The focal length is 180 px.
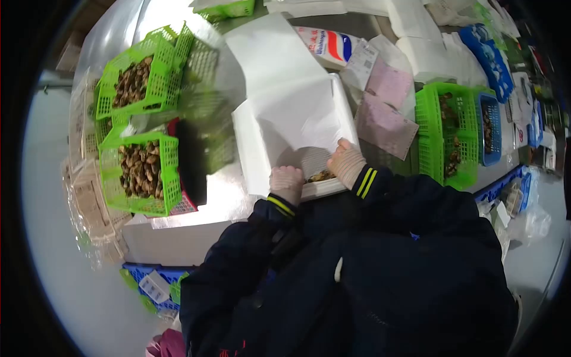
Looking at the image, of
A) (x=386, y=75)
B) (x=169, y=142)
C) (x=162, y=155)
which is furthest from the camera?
(x=386, y=75)

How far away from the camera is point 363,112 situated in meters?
0.50

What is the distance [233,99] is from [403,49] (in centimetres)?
60.3

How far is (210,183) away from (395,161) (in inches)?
24.79

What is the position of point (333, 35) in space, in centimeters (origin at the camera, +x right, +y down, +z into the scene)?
(10.4, -43.7, 42.6)

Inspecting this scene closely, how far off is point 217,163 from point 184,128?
168mm

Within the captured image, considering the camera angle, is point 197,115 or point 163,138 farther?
point 197,115

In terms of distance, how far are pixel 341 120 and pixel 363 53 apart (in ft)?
0.82

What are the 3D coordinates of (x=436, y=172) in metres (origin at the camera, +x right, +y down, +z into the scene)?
(0.417, -0.019, 0.443)

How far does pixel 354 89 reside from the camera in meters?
0.49

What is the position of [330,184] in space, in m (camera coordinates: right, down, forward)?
(0.082, 0.016, 0.477)

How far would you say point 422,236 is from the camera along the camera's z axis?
27.4cm

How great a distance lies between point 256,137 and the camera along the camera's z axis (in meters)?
0.43

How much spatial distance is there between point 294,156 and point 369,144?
249mm

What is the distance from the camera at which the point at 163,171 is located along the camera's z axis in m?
0.35

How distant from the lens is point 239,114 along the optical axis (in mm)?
469

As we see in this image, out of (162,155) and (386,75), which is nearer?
(162,155)

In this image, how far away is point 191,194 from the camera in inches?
21.06

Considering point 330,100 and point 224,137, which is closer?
point 330,100

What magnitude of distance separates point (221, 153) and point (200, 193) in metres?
0.16

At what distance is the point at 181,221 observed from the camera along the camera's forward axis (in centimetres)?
59.2

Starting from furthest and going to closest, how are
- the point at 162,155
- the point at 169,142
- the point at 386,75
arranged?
the point at 386,75, the point at 169,142, the point at 162,155

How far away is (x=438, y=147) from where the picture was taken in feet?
1.36
